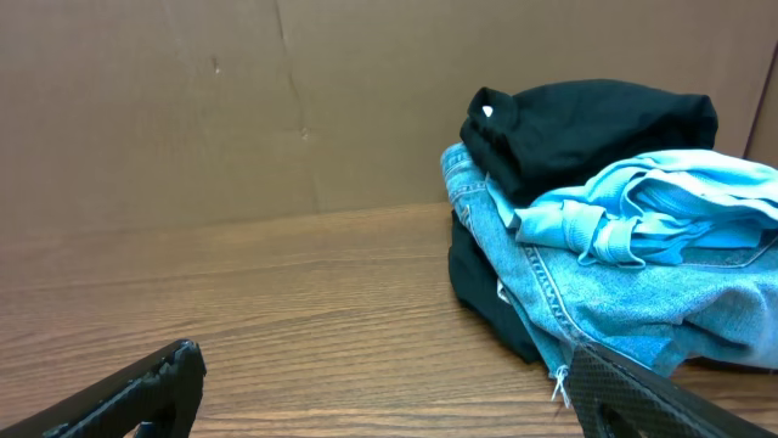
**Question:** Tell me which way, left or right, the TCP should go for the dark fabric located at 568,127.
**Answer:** Right.

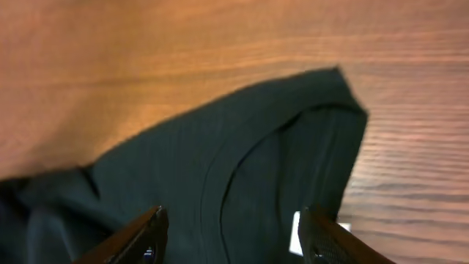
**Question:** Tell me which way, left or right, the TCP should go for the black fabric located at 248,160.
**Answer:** Right.

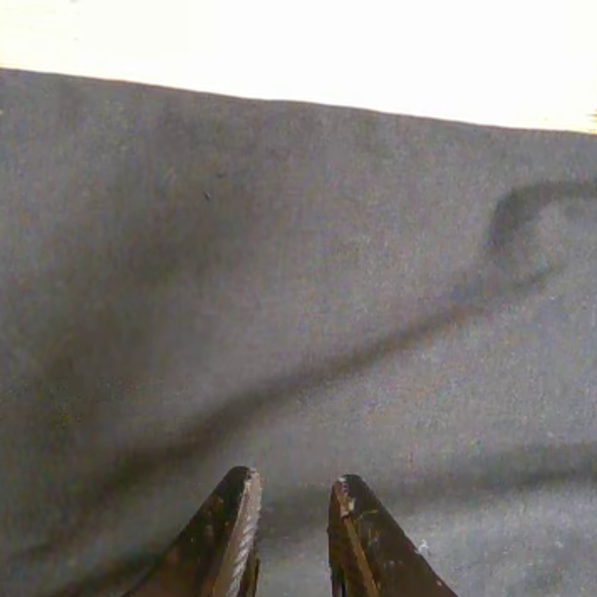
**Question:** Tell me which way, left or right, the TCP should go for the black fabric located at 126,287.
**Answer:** Left.

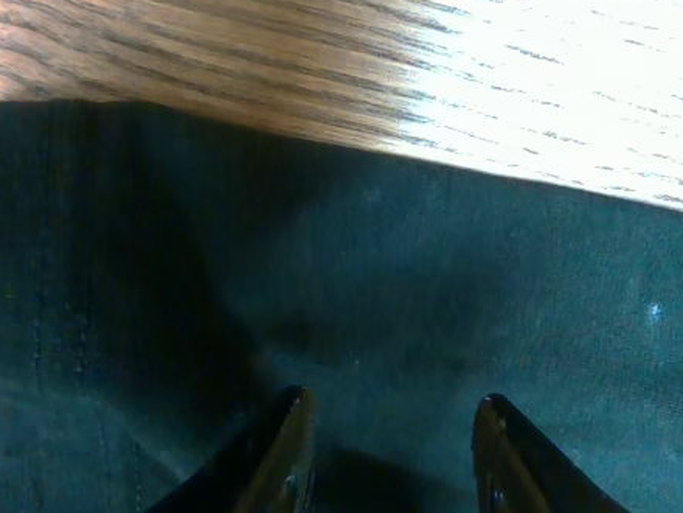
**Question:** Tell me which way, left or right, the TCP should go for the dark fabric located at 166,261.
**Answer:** Left.

